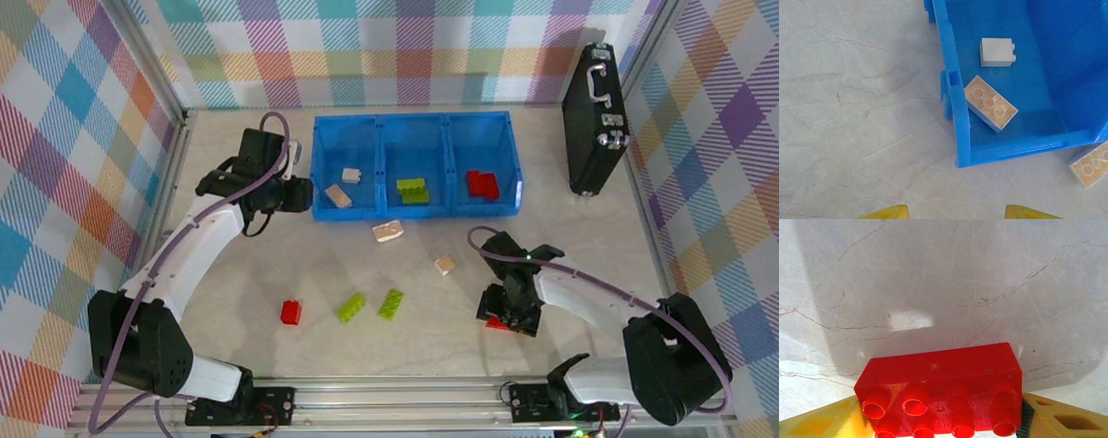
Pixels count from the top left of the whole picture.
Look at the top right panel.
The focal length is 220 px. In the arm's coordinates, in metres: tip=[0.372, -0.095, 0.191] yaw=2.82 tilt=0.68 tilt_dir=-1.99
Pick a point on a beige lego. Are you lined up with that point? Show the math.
Beige lego: pixel (1097, 163)
Where the gripper would land if lowered straight down: (944, 195)
Gap right in the picture: about 0.178 m
Gap up in the picture: about 0.035 m
Picture right, in the arm's axes = (cos(yaw), sin(yaw)) = (cos(2.82), sin(2.82)) = (-0.949, 0.316)
Picture up, in the arm's axes = (-sin(yaw), cos(yaw)) = (-0.316, -0.949)
Move = gap right * picture right + gap up * picture up = 0.178 * (-0.949, 0.316) + 0.035 * (-0.316, -0.949) = (-0.180, 0.023) m
New position = tip + move = (0.372, -0.095) + (-0.180, 0.023) = (0.192, -0.072) m
Distance to move = sqrt((-0.180)^2 + 0.023^2) = 0.181 m
Lined up (within 0.02 m)? 0.181 >= 0.02, so no
